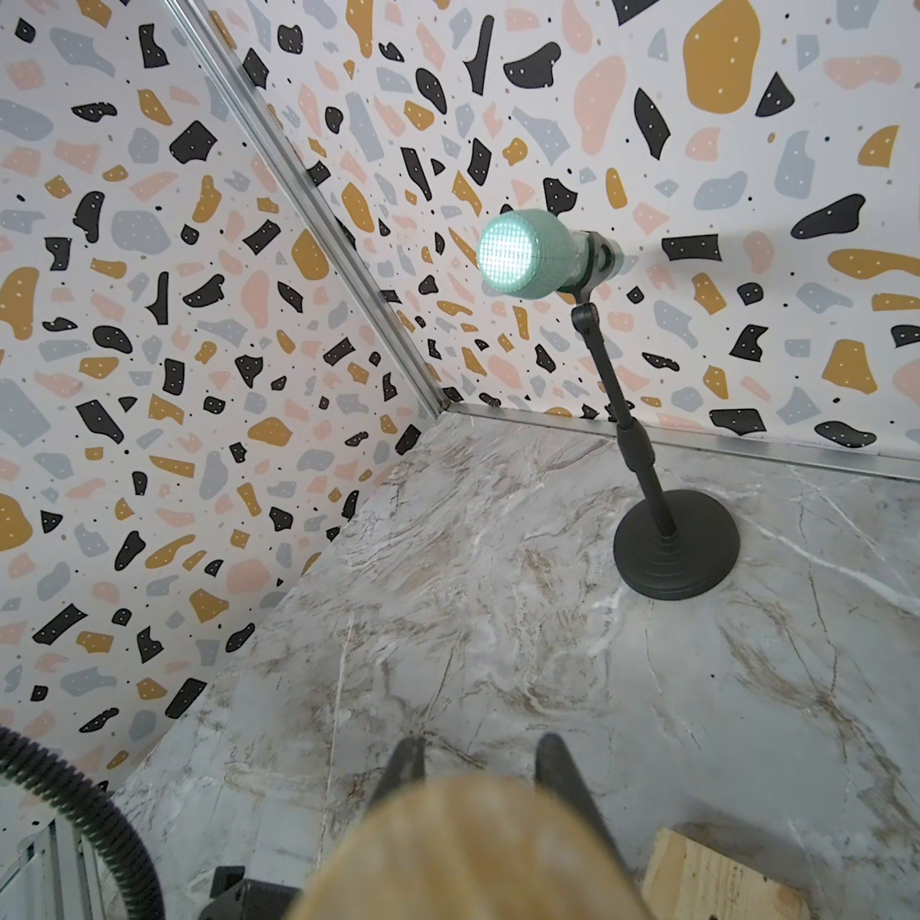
How far do the fingertips need to slide left or right to match up with the round-based stand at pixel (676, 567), in centimetres? Just the number. Use signs: + is right.
Answer:
17.4
Along the gripper's pointing direction, how far is the fingertip plane from the round-based stand, in centimetres? Just the number.
Answer:
32.6
